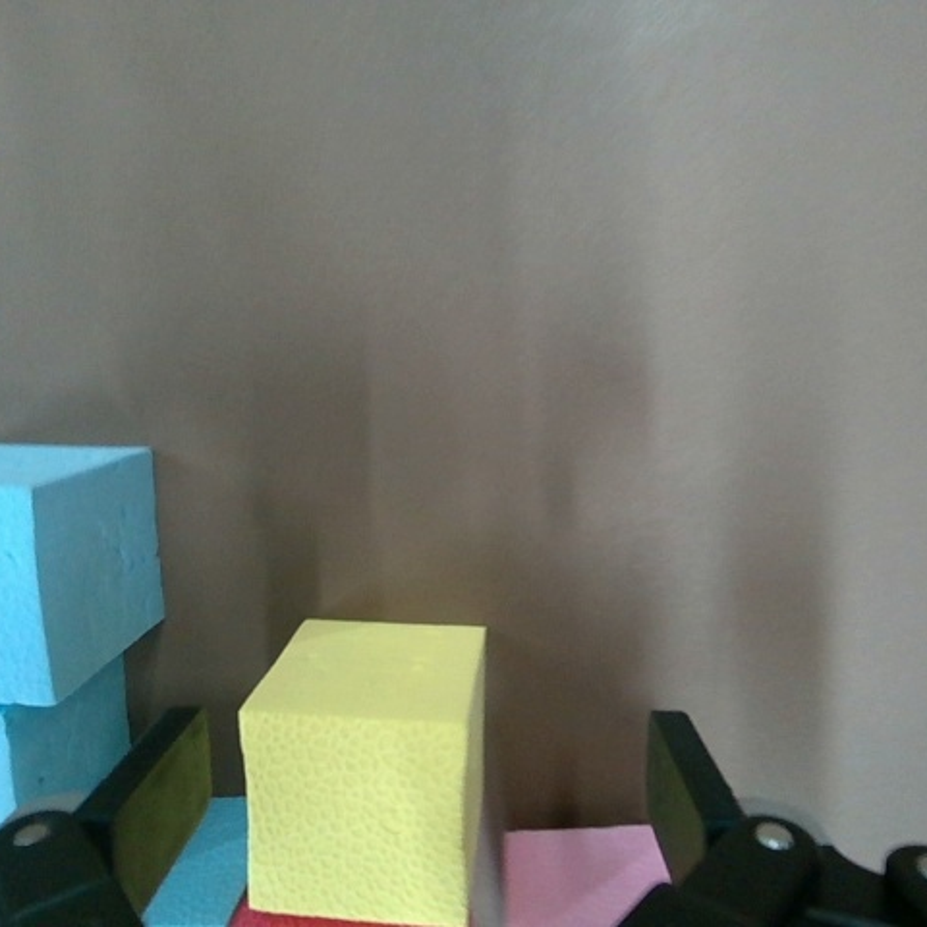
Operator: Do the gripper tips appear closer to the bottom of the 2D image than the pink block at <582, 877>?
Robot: No.
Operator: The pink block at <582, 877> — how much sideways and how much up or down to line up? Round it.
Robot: You'd go 5 centimetres right and 9 centimetres down.
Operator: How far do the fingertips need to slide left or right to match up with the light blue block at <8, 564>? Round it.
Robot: About 11 centimetres left.
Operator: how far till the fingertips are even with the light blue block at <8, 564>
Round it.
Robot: It's 3 centimetres.
